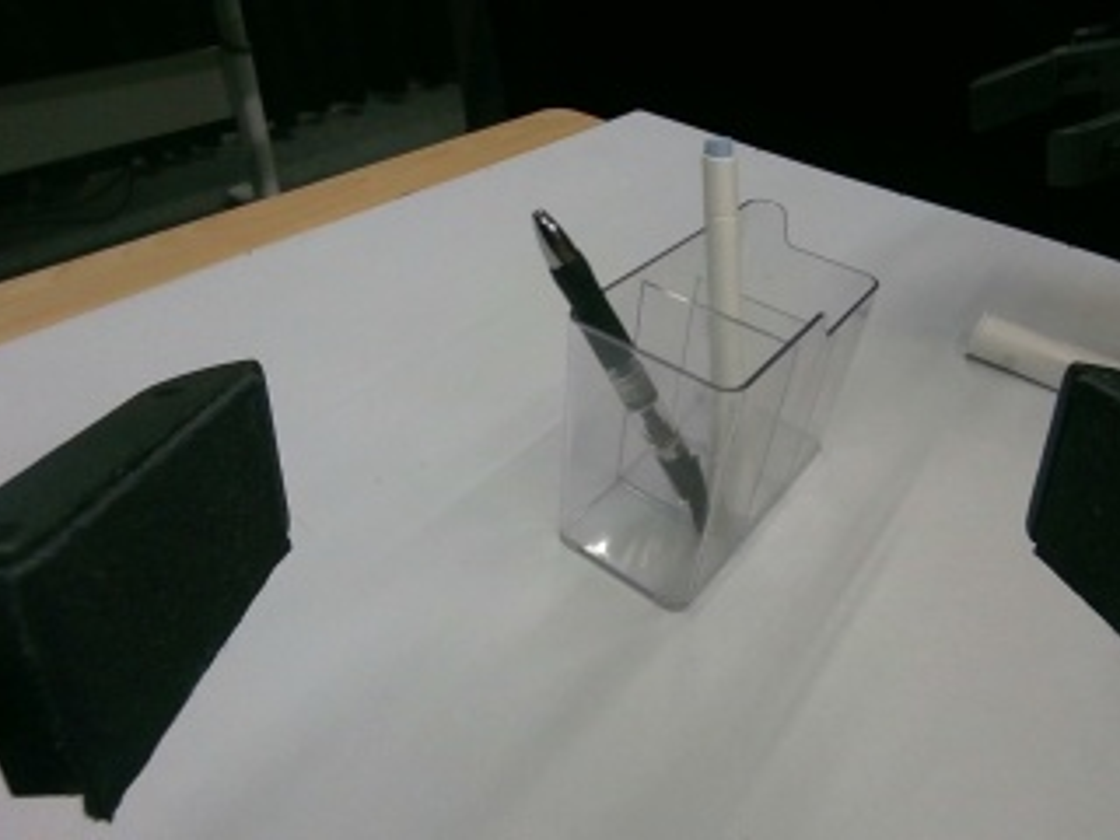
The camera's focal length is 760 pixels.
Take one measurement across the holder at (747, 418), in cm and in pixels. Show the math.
True size ≈ 15.5 cm
Opposite edges: (571, 547), (800, 250)
Size in pixels = sqrt((800 - 571)^2 + (547 - 250)^2) = 375 px
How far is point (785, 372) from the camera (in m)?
0.240
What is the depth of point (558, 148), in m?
0.624
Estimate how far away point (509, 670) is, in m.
0.255
